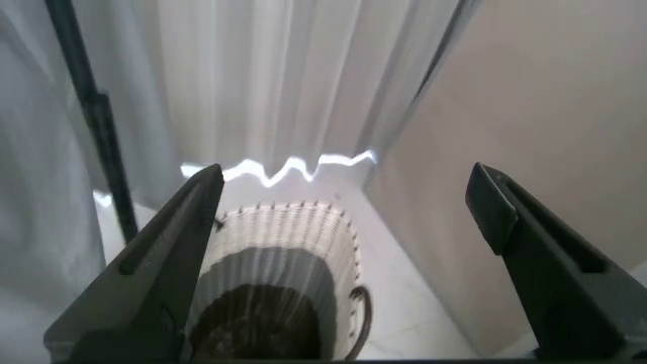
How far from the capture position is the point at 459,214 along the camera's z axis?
3.438 feet

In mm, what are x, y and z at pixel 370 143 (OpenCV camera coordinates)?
(225, -179, 1534)

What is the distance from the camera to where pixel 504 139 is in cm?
91.2

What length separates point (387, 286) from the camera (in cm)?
112.5

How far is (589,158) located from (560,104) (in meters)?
0.15

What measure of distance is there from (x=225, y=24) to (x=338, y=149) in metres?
0.71

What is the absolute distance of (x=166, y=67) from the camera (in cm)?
95.1

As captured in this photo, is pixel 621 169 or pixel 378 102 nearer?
pixel 621 169

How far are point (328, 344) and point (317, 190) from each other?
76.4 cm

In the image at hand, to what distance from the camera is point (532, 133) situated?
0.85m

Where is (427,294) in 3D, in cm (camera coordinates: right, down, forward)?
(36.7, 40.0, 113.8)

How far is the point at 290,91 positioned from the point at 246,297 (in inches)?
27.08

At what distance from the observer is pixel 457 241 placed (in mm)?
1058

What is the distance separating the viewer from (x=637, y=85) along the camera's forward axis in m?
0.67

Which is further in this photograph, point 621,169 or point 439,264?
point 439,264

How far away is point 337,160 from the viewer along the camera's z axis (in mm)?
1540

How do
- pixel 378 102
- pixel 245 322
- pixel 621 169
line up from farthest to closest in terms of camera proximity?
pixel 378 102
pixel 245 322
pixel 621 169

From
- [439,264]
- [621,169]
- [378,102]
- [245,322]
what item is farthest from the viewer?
[378,102]

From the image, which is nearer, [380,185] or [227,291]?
[227,291]

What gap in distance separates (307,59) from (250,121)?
323 mm

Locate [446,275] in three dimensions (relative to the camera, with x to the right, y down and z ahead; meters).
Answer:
(0.420, 0.322, 1.099)

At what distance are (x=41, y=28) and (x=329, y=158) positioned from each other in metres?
1.23

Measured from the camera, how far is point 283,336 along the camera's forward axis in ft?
2.94
